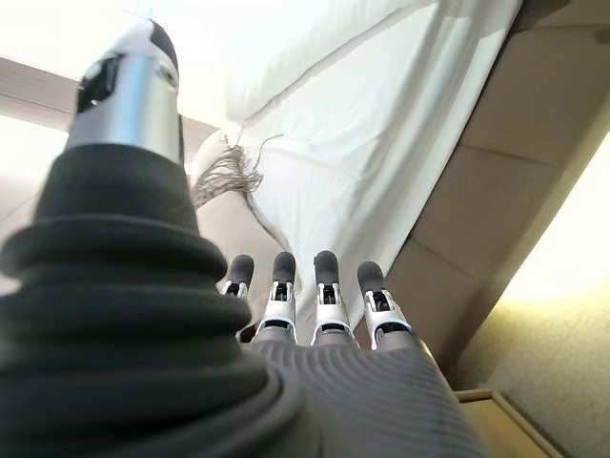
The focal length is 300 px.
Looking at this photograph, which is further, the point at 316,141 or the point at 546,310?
the point at 316,141

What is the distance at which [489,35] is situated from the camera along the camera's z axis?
0.53 m

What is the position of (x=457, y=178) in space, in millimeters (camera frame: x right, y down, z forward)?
(326, -59, 574)

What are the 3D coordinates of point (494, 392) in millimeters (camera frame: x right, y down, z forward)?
(384, 334, 561)

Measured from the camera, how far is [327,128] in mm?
720

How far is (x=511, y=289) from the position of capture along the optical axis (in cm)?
50.6

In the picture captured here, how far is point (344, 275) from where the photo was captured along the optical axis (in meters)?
0.64

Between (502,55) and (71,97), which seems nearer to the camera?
(502,55)

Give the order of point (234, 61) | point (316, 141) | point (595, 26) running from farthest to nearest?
point (234, 61), point (316, 141), point (595, 26)

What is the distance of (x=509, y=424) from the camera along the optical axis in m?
0.51

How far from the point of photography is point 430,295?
572 mm

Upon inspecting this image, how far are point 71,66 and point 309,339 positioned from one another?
3309mm

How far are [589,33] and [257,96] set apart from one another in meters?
0.85

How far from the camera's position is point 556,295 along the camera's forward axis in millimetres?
530

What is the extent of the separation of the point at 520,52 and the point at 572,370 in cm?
54.1

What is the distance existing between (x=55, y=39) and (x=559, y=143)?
3.54m

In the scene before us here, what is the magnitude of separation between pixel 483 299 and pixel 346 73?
20.91 inches

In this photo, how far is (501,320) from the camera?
52.6 centimetres

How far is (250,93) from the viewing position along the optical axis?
1.09m

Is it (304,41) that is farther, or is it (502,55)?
(304,41)

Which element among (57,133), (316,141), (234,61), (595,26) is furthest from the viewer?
(57,133)

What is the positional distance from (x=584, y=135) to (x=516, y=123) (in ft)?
0.30

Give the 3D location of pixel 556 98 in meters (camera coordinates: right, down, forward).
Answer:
(0.416, -0.170, 0.471)
